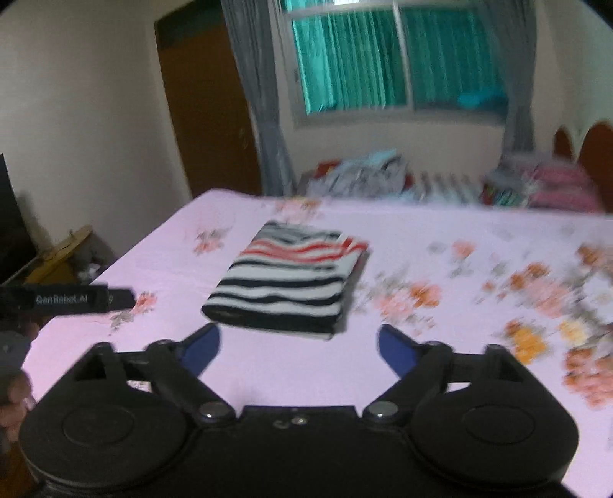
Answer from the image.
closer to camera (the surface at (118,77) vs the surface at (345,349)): the surface at (345,349)
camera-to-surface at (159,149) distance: 2.1 m
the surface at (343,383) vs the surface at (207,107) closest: the surface at (343,383)
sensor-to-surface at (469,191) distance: 1.4 m
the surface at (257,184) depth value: 2.1 m
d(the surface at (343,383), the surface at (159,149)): 2.4 m
